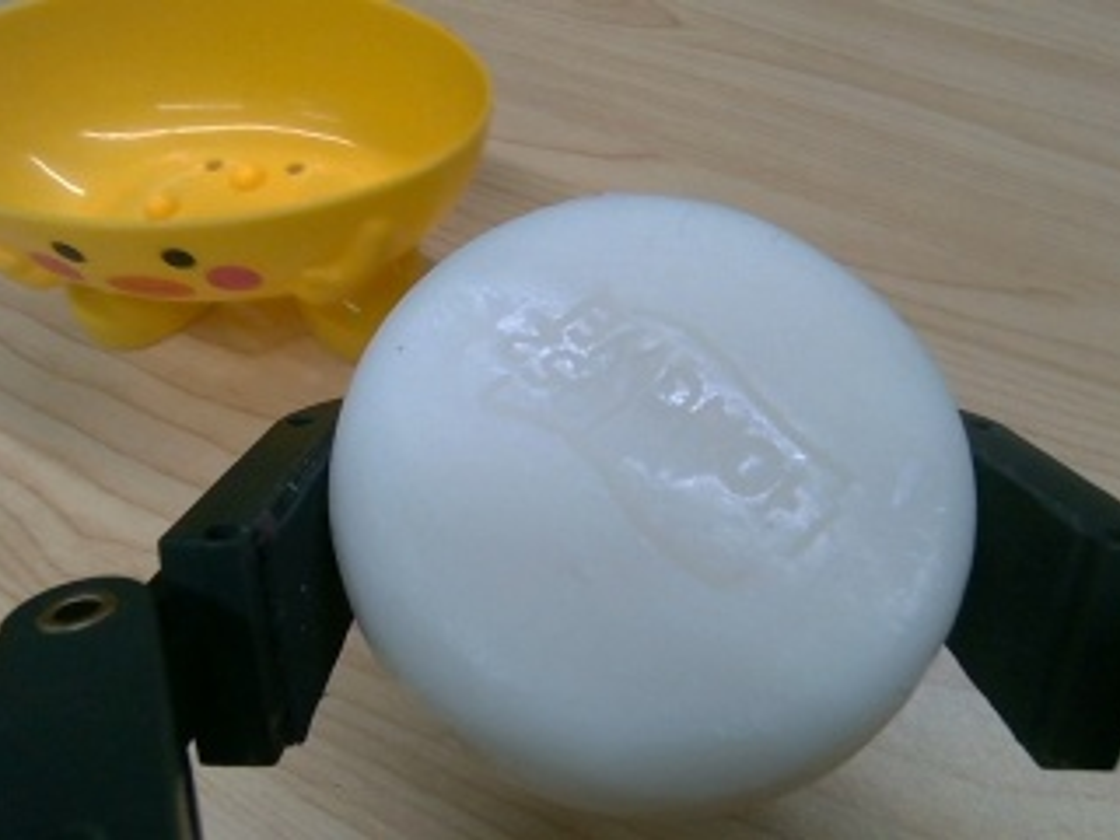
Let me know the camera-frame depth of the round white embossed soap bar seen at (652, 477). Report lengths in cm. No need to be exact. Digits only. 7
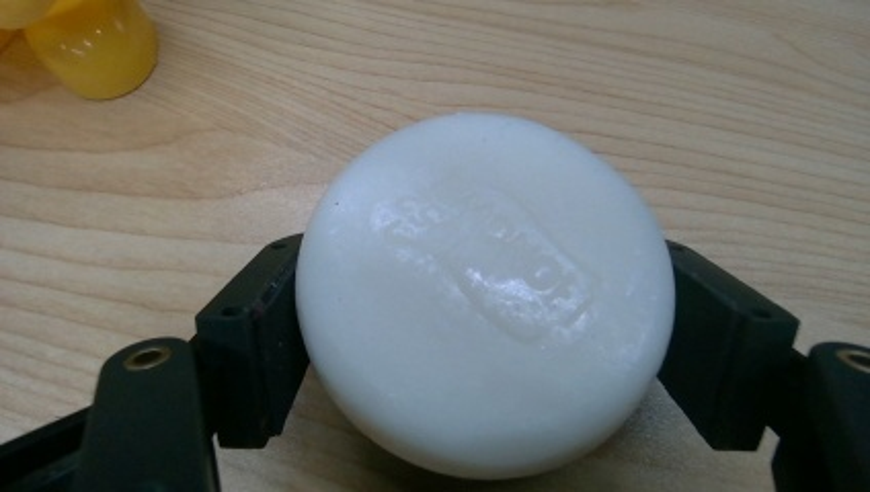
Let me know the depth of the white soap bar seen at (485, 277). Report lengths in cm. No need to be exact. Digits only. 7
